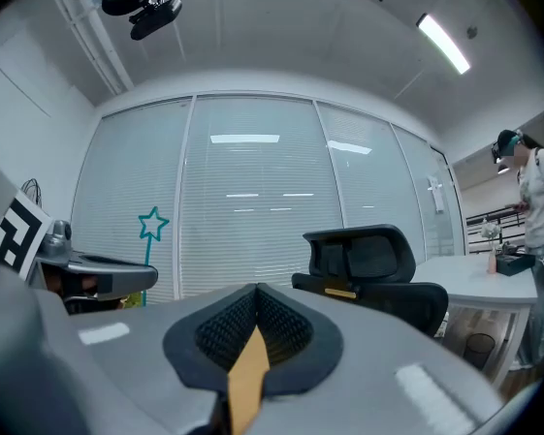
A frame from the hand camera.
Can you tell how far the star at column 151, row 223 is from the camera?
~30 in.
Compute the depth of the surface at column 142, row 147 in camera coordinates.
~32 in.
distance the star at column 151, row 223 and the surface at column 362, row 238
~42 in.
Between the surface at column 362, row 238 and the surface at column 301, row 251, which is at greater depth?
The surface at column 301, row 251.
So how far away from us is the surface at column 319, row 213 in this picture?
~39 in.
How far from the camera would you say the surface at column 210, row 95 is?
~39 in.
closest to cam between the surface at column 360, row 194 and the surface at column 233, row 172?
The surface at column 233, row 172.
